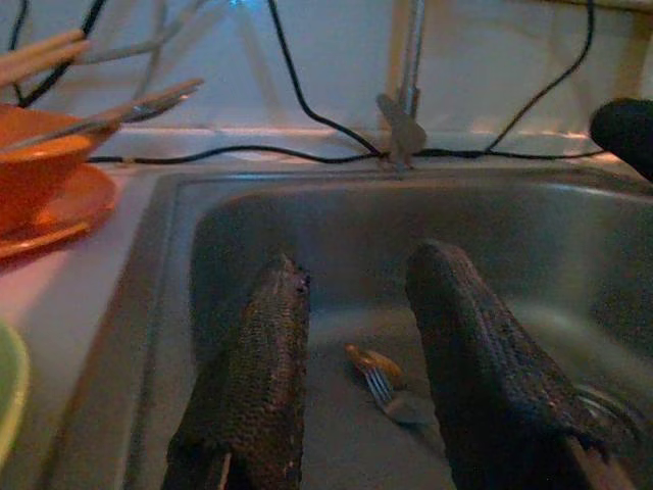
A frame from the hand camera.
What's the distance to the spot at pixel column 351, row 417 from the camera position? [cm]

36.0 cm

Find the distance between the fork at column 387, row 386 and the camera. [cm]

38.9 cm

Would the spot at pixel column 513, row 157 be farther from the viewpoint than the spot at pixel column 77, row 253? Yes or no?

Yes

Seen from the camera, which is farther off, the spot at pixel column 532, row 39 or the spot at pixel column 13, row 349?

The spot at pixel column 532, row 39

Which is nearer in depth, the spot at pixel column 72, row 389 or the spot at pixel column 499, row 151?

The spot at pixel column 72, row 389

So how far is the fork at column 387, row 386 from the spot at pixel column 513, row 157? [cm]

35.9 cm

